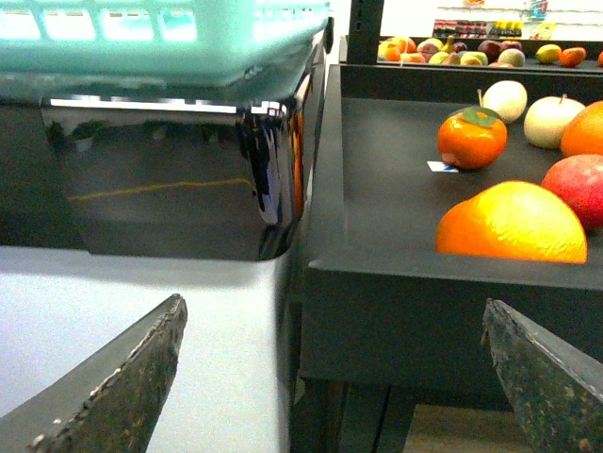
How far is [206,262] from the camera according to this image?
0.595 feet

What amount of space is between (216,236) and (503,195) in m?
0.17

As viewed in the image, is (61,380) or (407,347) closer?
(61,380)

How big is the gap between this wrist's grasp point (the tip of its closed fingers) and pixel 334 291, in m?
0.06

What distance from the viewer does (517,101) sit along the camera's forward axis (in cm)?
61.2

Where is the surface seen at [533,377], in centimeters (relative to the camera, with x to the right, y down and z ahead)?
(5.1, 3.2, 8.2)

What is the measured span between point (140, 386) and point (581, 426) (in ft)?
0.28

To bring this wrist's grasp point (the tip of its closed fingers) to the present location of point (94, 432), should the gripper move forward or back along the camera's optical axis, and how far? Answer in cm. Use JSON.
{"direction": "back", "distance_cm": 3.8}

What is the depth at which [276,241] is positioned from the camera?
0.18m

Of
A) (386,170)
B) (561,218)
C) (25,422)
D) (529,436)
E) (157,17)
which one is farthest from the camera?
(386,170)

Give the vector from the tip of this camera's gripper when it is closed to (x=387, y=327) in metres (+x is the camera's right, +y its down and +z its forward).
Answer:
(0.031, 0.022, 0.069)

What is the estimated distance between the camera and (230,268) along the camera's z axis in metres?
0.18

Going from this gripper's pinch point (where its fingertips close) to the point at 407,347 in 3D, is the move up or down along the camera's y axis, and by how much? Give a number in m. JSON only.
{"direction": "down", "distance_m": 0.033}

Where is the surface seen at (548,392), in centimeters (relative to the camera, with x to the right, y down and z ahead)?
(5.2, 3.4, 7.8)

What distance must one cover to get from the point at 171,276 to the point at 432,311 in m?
0.12

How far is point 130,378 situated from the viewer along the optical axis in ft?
0.24

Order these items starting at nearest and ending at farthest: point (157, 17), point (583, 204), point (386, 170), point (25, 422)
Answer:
point (25, 422), point (157, 17), point (583, 204), point (386, 170)

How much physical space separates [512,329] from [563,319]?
0.10m

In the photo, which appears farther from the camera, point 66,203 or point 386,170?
point 386,170

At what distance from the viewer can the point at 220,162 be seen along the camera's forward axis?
15.1 centimetres

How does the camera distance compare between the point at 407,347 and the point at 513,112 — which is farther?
the point at 513,112

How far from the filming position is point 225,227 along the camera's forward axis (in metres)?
0.17

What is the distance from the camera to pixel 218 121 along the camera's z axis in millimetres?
140

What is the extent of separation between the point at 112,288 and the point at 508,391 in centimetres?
17.7

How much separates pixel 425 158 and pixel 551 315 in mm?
388

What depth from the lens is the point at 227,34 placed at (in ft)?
0.48

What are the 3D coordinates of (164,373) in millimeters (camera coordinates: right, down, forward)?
(-32, 34, 88)
